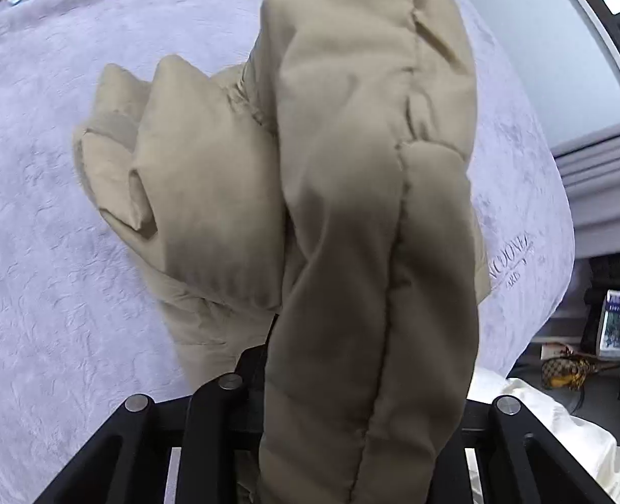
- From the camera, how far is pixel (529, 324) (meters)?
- 0.538 metres
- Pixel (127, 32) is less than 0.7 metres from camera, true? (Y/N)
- Y
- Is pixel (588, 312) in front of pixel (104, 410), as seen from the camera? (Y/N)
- N
